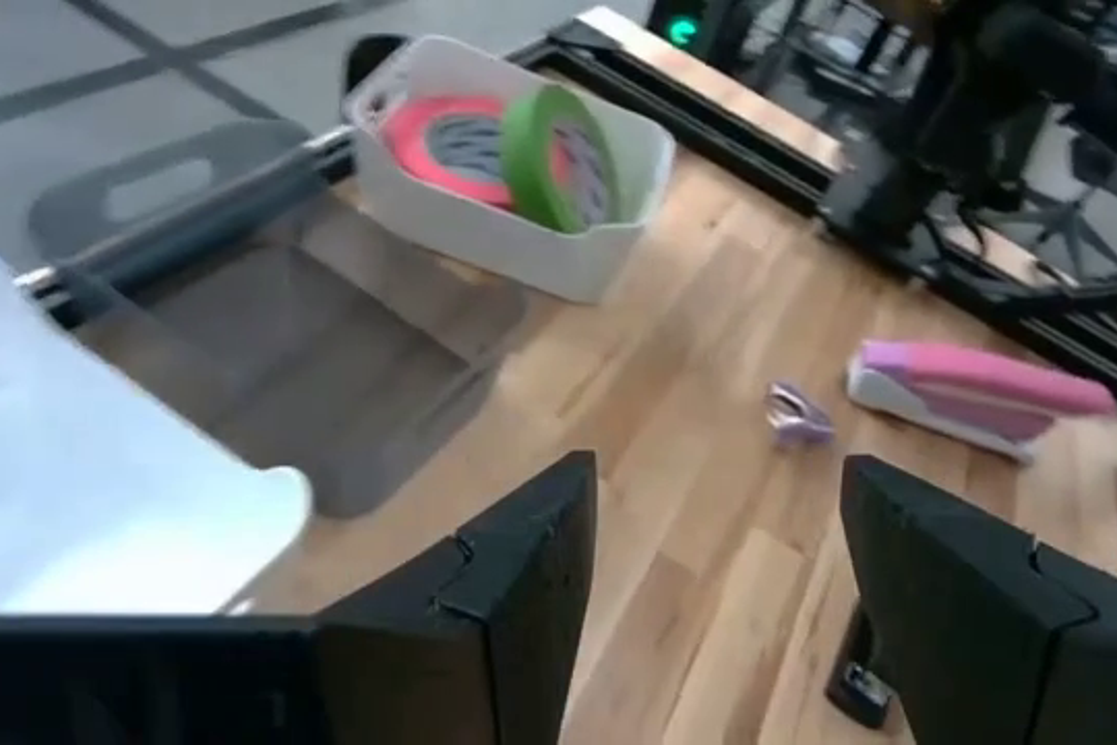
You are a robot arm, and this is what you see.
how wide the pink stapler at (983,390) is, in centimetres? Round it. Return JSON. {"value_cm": 7}
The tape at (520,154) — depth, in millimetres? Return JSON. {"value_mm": 416}
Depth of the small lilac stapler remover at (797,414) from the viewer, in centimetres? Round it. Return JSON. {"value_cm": 47}
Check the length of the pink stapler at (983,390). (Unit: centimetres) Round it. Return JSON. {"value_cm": 16}
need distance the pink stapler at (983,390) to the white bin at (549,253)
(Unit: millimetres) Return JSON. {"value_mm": 324}
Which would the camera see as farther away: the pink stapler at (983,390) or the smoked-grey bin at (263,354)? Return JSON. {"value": "pink stapler"}
